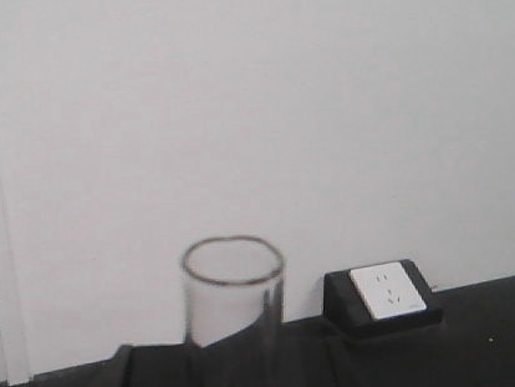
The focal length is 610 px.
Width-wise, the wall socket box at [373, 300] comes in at 10.3 cm.
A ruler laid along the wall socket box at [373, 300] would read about 15.4 cm.
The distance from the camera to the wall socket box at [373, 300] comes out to 86.1 cm.
